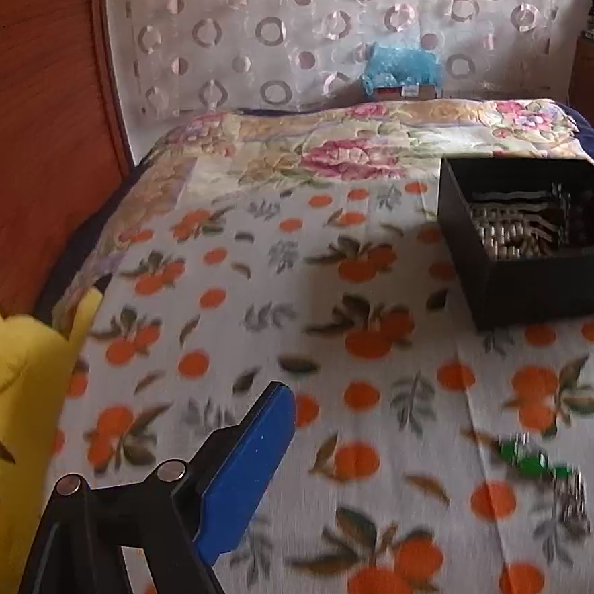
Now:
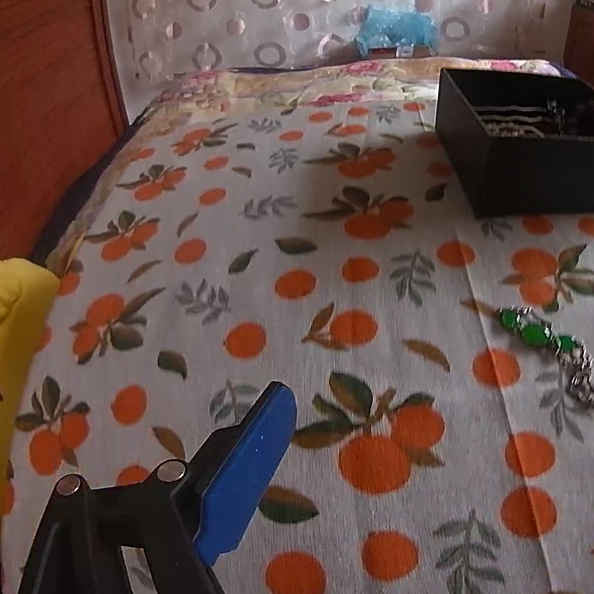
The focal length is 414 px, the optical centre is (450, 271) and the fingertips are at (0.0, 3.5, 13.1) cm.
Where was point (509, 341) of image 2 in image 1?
[507, 472]
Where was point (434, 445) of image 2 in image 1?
[433, 575]
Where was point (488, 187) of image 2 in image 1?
[488, 304]
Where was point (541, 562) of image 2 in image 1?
out of view
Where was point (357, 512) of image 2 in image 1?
out of view
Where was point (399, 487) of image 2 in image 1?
out of view
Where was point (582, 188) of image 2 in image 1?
[586, 296]
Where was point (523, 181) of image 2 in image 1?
[525, 298]
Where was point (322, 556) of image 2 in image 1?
out of view
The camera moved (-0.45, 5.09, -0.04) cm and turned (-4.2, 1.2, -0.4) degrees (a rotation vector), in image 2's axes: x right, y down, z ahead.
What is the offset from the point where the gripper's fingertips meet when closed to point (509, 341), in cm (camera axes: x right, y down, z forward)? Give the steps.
In image 1: (507, 472)
Lens distortion: too large to triangulate
Depth: about 18.9 cm
Right of the camera = (x - centre x) * depth / focal length = (509 - 450) * 18.9 / 414 = 2.7 cm
Down from the camera = (y - centre y) * depth / focal length = (341 - 271) * 18.9 / 414 = 3.2 cm
Offset = (right, down, depth) - fingertips = (2.7, 3.2, 18.9) - (0.0, 3.5, 13.1) = (2.7, -0.3, 5.8) cm
Would closing now pinch that exact spot? no
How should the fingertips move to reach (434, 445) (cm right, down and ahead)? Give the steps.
In image 1: (433, 575)
Lens distortion: too large to triangulate
Depth: about 14.9 cm
Right of the camera: about -0.6 cm
Down from the camera: about 6.7 cm
Offset = (right, down, depth) - fingertips = (-0.6, 6.7, 14.9) - (0.0, 3.5, 13.1) = (-0.6, 3.2, 1.8) cm
Would closing now pinch that exact spot? no
